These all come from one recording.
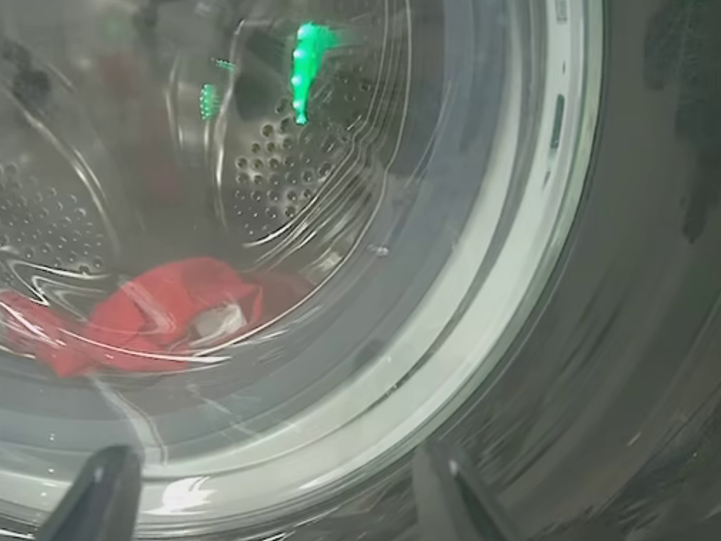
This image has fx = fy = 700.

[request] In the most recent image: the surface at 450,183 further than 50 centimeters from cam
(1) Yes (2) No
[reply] (2) No
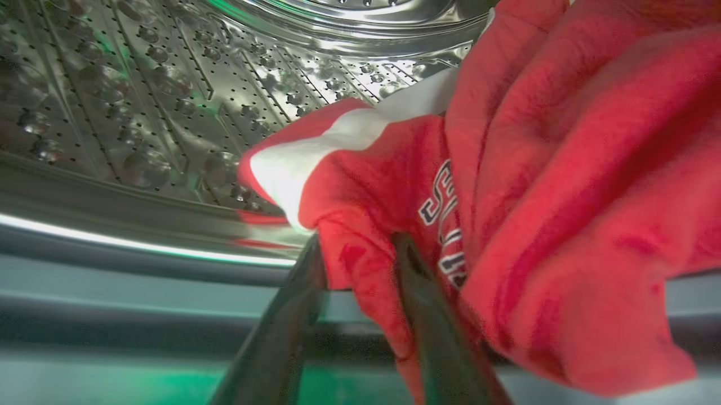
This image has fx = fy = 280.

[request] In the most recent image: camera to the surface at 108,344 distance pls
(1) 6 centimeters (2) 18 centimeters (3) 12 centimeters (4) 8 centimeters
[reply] (4) 8 centimeters
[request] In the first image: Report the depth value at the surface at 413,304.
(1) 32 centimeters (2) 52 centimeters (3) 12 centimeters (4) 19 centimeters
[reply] (1) 32 centimeters
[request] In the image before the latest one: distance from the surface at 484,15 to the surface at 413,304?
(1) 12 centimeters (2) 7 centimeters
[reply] (1) 12 centimeters
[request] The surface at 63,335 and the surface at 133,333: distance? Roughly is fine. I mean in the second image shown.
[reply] 2 centimeters
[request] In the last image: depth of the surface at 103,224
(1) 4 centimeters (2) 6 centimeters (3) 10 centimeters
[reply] (3) 10 centimeters
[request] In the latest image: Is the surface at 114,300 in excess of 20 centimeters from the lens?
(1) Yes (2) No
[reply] (2) No
